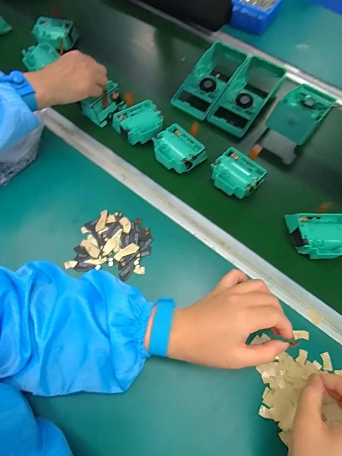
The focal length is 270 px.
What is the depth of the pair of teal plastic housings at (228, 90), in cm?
56.1
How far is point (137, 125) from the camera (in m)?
0.479
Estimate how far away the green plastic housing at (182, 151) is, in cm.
47.4
